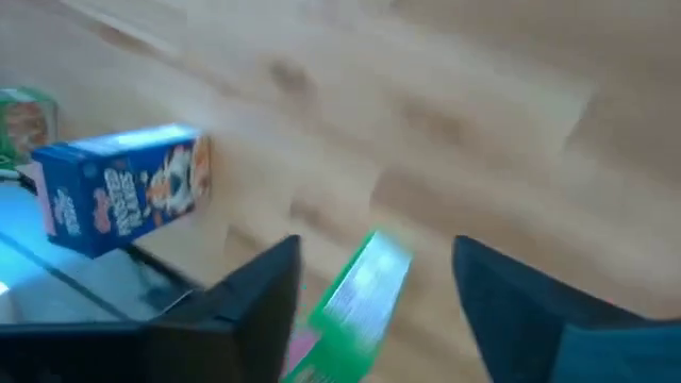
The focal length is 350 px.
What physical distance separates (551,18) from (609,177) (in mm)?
106

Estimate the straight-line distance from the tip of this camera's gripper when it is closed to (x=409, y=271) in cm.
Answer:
19.5

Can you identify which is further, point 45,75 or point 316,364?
point 45,75

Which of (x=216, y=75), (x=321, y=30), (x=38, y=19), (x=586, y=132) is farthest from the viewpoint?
(x=38, y=19)

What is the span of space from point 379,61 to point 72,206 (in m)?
0.232

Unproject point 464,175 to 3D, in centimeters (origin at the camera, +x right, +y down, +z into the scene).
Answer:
(8.6, -1.3, 25.3)

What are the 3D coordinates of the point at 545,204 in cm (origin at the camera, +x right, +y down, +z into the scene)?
(13.8, 0.9, 24.0)

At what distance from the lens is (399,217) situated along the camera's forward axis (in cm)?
28.1

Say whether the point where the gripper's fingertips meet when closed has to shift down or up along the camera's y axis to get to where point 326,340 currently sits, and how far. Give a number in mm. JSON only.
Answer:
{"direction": "down", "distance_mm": 62}

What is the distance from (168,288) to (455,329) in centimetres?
33.1

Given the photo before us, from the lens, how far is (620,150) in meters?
0.214

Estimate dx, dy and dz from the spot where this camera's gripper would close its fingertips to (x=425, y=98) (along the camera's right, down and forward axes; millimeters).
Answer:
(45, -86, 138)

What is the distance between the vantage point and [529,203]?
9.57 inches

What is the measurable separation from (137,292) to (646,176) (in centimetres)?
52.5

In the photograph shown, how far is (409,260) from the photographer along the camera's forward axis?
0.285 m

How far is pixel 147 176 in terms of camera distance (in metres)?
0.264

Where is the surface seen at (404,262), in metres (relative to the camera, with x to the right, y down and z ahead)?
(0.046, 0.056, 0.279)

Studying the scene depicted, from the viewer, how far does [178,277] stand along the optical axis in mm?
403

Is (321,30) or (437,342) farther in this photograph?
(437,342)

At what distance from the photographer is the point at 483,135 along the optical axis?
0.788 feet

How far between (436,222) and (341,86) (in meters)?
0.129

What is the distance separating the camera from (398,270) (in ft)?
0.867

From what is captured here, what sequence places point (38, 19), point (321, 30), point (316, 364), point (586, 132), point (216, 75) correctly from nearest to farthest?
point (316, 364), point (586, 132), point (321, 30), point (216, 75), point (38, 19)

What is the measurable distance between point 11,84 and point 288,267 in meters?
0.518

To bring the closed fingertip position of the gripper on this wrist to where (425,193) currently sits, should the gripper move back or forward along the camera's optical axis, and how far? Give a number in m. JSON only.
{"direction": "forward", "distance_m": 0.158}

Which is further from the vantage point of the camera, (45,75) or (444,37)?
(45,75)

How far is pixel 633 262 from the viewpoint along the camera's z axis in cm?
23.0
